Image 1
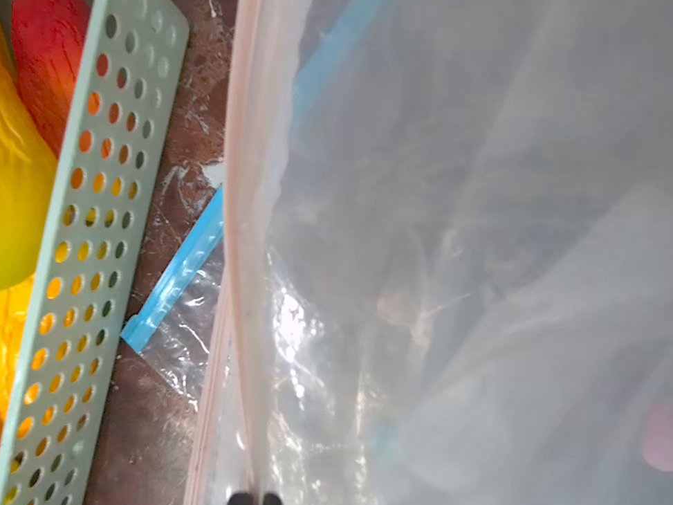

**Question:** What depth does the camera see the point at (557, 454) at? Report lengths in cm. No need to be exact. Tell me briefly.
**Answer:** Roughly 22 centimeters.

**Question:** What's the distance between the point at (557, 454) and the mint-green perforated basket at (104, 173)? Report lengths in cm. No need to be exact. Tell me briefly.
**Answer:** Somewhere around 23 centimeters.

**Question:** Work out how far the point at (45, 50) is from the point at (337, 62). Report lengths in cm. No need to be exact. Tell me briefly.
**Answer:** I get 14 centimeters.

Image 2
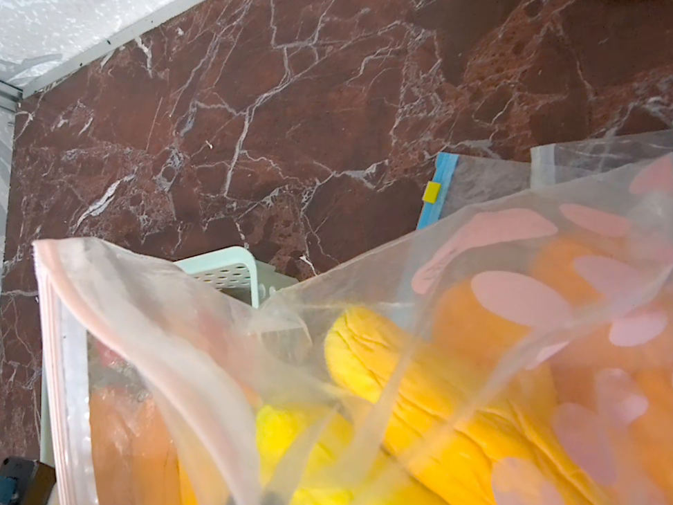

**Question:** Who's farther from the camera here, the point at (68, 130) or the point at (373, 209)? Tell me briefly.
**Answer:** Farther: the point at (68, 130)

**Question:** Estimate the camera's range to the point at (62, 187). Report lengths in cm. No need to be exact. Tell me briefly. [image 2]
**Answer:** 56 centimeters from the camera.

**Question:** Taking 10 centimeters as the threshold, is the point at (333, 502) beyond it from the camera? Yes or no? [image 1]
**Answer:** yes

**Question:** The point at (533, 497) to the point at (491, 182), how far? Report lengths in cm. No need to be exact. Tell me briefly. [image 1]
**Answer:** Around 13 centimeters, point to point.

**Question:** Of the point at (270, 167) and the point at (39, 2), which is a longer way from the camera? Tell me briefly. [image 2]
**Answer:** The point at (39, 2) is more distant.

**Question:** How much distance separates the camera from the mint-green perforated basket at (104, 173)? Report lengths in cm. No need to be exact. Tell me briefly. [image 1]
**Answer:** 19 centimeters or so.

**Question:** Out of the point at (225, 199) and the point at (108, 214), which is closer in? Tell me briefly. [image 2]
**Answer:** The point at (225, 199) is the nearer one.

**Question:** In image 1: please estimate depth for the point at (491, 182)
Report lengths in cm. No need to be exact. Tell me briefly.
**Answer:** The depth is 22 centimeters.

